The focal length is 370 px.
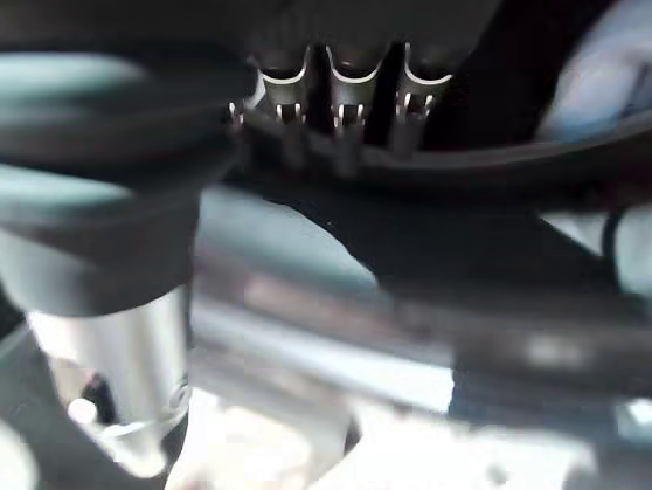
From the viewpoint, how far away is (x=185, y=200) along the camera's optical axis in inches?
2.35

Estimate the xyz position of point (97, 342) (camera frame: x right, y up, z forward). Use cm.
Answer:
(-4.3, -1.8, 6.6)

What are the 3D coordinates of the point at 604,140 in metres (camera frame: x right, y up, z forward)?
(0.101, 0.038, 0.142)

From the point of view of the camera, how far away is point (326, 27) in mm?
72

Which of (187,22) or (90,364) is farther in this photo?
(90,364)

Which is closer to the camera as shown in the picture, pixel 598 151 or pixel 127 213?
pixel 127 213

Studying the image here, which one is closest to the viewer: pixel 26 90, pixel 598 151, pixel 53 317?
pixel 26 90

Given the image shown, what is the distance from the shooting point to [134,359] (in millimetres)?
71

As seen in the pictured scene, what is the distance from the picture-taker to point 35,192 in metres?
0.04

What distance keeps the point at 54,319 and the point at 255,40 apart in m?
0.06

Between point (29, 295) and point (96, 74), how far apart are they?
39 millimetres

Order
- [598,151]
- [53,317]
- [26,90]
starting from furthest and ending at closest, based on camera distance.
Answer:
[598,151] → [53,317] → [26,90]

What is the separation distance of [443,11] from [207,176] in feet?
0.17

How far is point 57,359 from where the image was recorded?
0.07 metres

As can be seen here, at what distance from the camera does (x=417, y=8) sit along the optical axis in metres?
0.07

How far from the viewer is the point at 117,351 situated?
0.07m

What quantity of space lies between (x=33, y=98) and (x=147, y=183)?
0.02m

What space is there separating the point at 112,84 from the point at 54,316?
4.3cm

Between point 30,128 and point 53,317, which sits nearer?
point 30,128

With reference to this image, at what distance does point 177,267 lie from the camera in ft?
0.22

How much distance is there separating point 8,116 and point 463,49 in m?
0.08

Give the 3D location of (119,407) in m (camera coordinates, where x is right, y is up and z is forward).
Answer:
(-0.044, -0.035, 0.076)

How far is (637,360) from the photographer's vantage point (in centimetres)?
16.4
